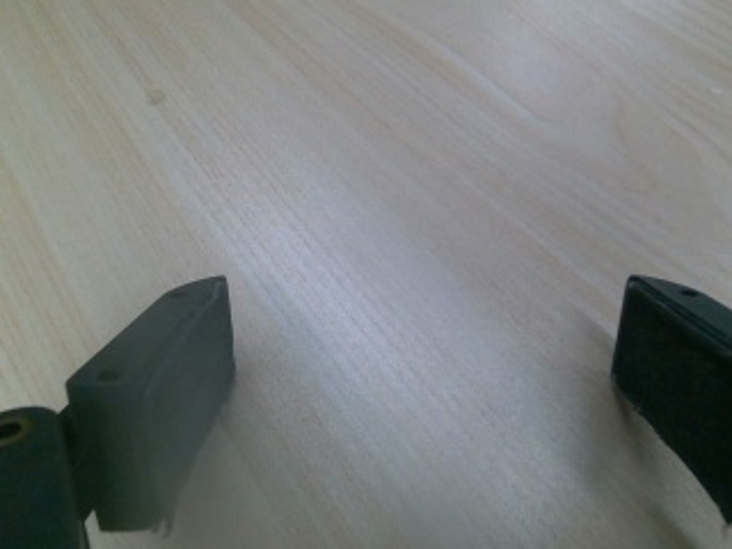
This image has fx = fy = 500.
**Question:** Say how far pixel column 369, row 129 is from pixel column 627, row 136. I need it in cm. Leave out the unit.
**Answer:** 7.1

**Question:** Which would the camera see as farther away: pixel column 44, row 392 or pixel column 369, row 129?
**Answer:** pixel column 369, row 129

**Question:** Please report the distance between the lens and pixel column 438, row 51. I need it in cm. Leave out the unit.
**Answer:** 15.2

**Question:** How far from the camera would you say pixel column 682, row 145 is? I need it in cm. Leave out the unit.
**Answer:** 13.2

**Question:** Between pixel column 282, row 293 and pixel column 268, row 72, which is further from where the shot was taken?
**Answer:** pixel column 268, row 72

